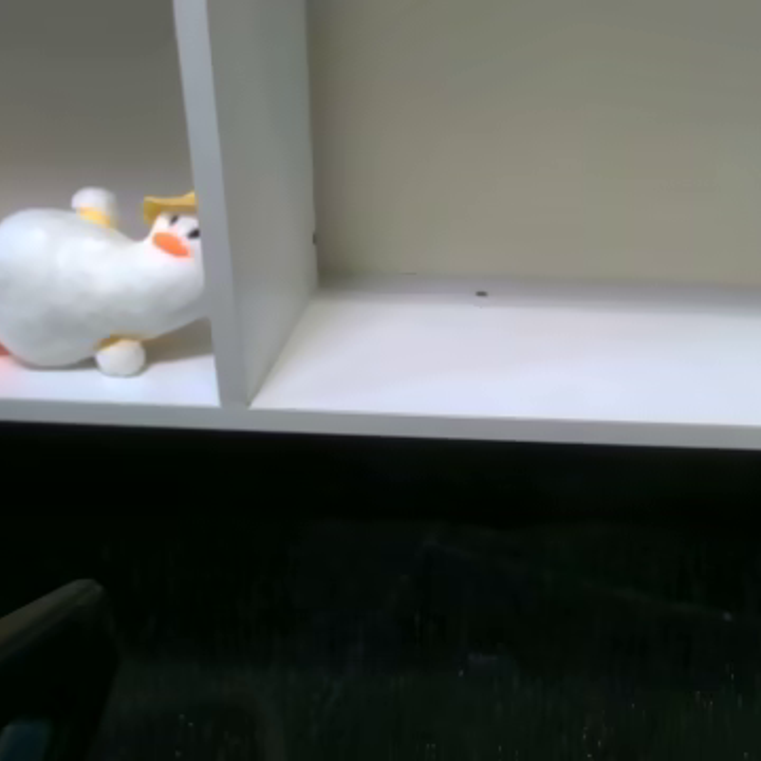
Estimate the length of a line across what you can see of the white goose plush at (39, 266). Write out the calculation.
Physical size ~ 7.4 cm
Endpoints: (36, 363), (42, 209)
Apparent size = sqrt((42 - 36)**2 + (363 - 209)**2) = 154 px
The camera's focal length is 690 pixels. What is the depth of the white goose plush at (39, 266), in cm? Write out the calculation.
Distance = focal length * physical size / apparent size = 690 * 7.4 / 154 = 33.2 cm
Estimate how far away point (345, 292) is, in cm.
45.4
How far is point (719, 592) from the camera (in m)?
0.35
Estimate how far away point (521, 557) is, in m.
0.37
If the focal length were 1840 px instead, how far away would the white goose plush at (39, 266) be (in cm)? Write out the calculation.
Distance = focal length * physical size / apparent size = 1840 * 7.4 / 154 = 88.4 cm
